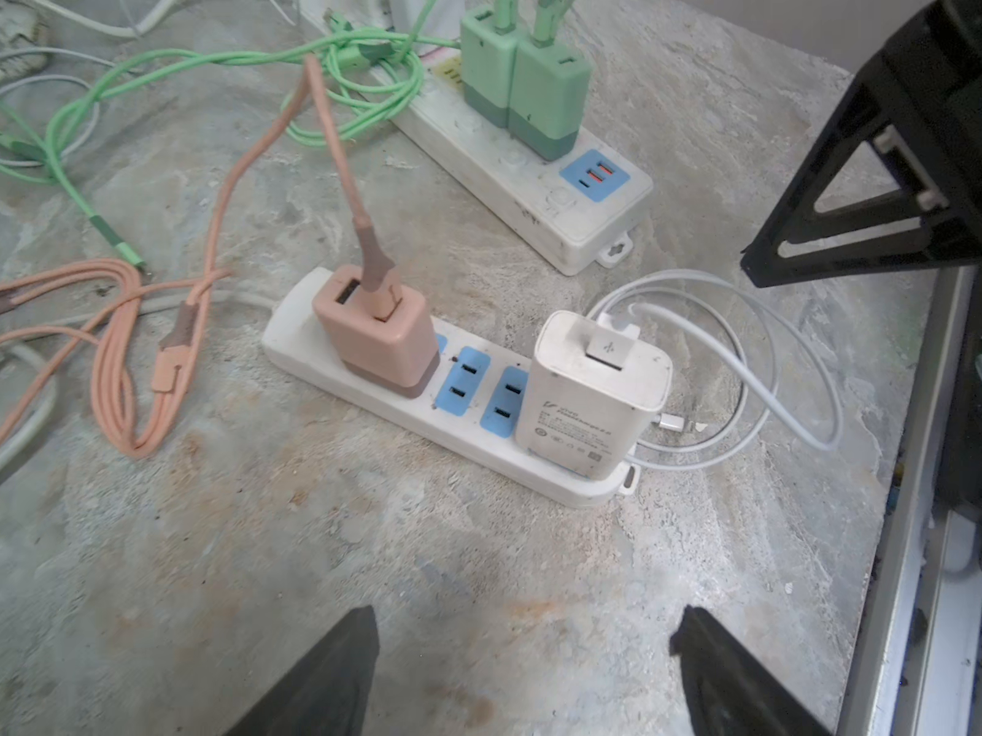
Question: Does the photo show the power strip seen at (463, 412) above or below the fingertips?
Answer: The power strip seen at (463, 412) appears above the fingertips in the photo.

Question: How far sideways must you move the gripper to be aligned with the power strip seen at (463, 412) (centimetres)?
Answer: Something like 3.2 centimetres left.

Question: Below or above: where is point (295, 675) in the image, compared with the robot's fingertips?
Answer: In the image, point (295, 675) is below the robot's fingertips.

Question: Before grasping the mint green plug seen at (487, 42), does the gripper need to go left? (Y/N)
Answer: Y

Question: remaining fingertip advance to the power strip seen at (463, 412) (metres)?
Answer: 0.105 metres forward.

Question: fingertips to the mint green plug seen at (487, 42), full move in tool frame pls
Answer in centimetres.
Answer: Move 2.4 centimetres left, 14.6 centimetres up and 23.3 centimetres forward.

